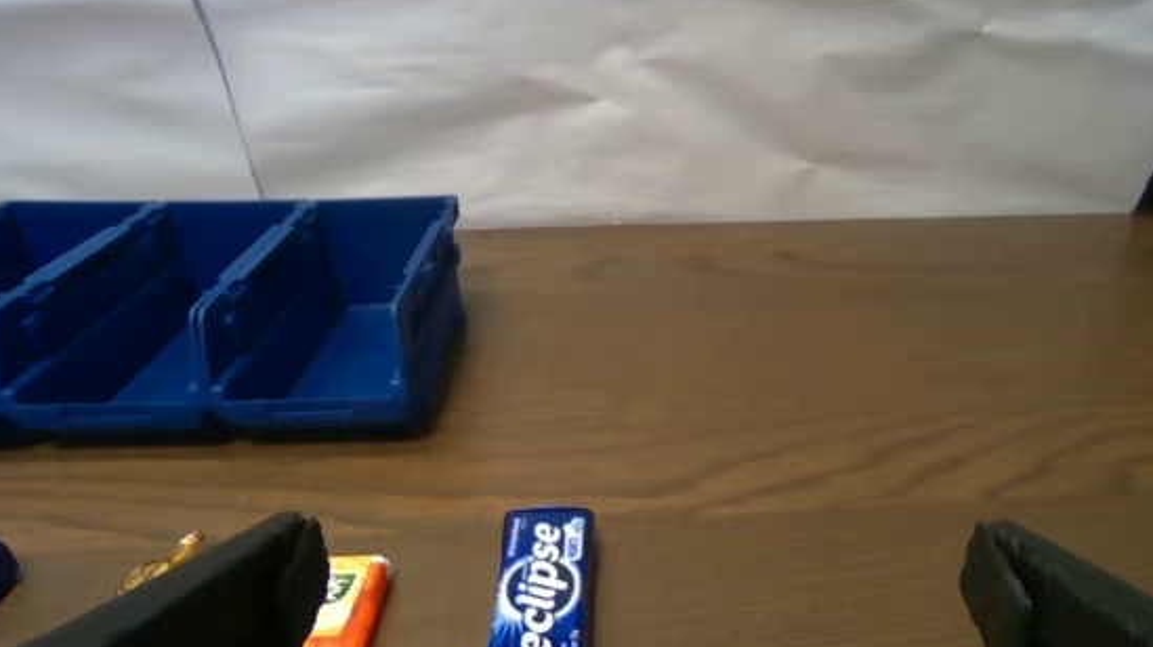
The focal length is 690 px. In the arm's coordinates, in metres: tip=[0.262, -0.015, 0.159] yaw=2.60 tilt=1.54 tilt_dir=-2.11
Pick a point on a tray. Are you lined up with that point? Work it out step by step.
Tray: pixel (215, 324)
Going straight down, the gripper lands: below the image
Error right in the image ≈ -0.220 m
Error up in the image ≈ 0.213 m
Image right, in the arm's axes = (cos(yaw), sin(yaw)) = (cos(2.60), sin(2.60)) = (-0.857, 0.516)
Image up, in the arm's axes = (-sin(yaw), cos(yaw)) = (-0.516, -0.857)
Move = error right × image right + error up × image up = -0.220 × (-0.857, 0.516) + 0.213 × (-0.516, -0.857) = (0.079, -0.296) m
Goal = tip + move = (0.262, -0.015) + (0.079, -0.296) = (0.341, -0.311) m
Distance to move = √(0.079² + (-0.296)²) = 0.306 m
Lined up (within 0.02 m)? 0.306 ≥ 0.02, so no
